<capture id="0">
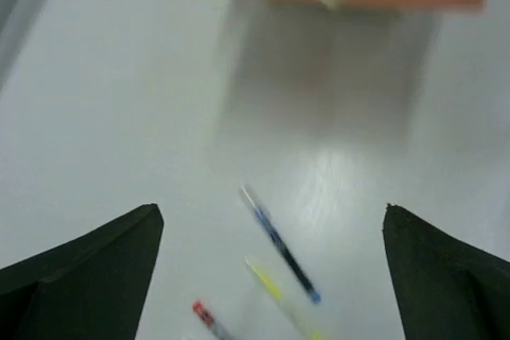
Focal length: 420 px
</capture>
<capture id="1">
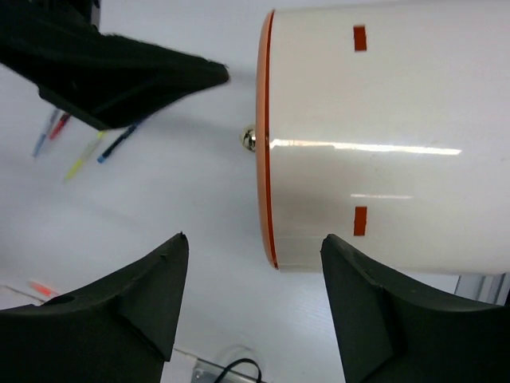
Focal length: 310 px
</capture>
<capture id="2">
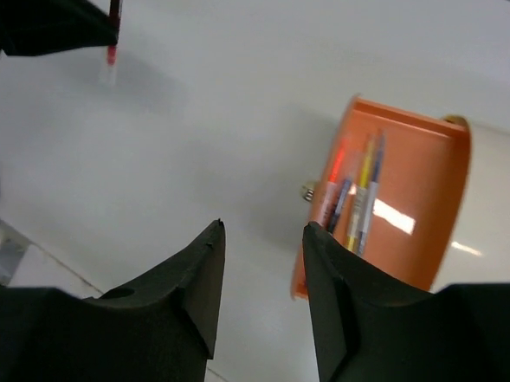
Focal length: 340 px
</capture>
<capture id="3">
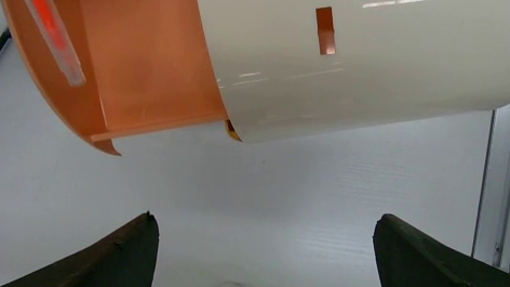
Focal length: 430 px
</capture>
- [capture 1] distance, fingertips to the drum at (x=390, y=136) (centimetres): 10.2
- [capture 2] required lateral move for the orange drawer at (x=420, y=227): right
